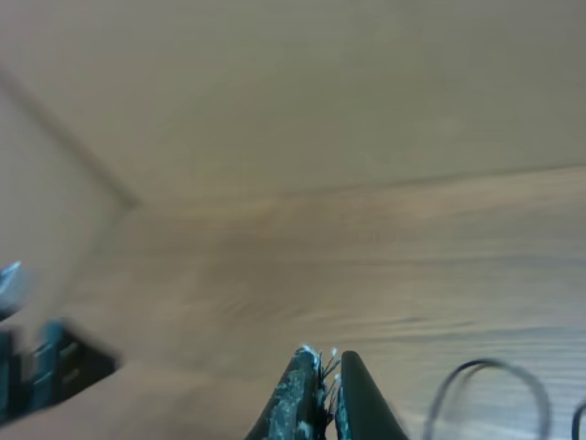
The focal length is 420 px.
Give me the direct distance from the point at (185, 87) to the point at (34, 432).
[a] 51 inches [b] 13 inches [c] 26 inches [d] 7 inches
Answer:
c
If you measured straight from the point at (562, 45) to the point at (10, 388) with a ruler, what would you get?
[a] 25 inches [b] 18 inches [c] 35 inches [d] 49 inches
Answer:
a
The point at (3, 21) closer than 70 inches to the lens?
[a] No [b] Yes
Answer:
b
